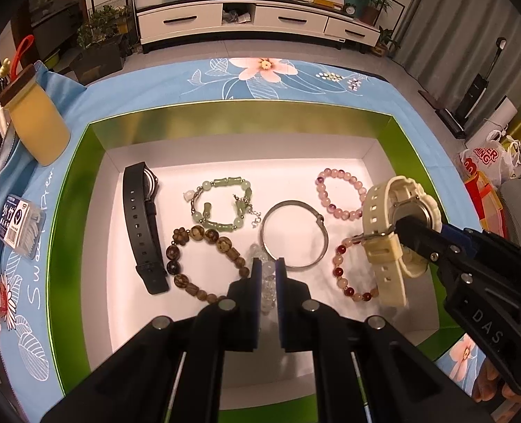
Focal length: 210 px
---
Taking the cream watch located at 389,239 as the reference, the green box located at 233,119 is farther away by 6.1cm.
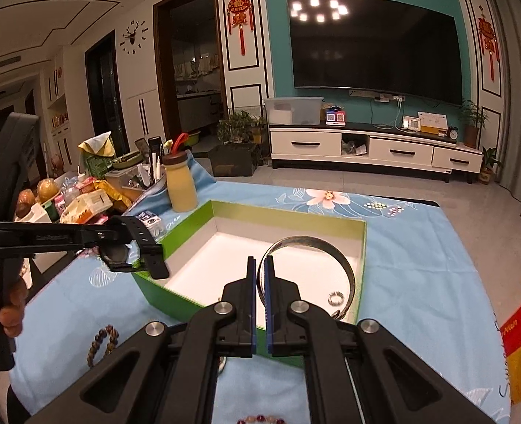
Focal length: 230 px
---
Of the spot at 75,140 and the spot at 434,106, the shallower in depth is the spot at 434,106.
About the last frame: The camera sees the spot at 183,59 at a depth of 343.8cm.
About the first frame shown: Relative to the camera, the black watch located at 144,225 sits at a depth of 14.0cm.
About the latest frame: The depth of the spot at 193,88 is 370.5cm.
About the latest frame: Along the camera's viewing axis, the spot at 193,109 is 316.0cm out.
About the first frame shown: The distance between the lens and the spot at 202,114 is 14.4cm.
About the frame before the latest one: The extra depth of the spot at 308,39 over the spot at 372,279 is 118.1cm.
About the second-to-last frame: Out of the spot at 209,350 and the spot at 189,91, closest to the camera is the spot at 209,350.
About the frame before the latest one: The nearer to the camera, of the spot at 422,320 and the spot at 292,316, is the spot at 292,316.
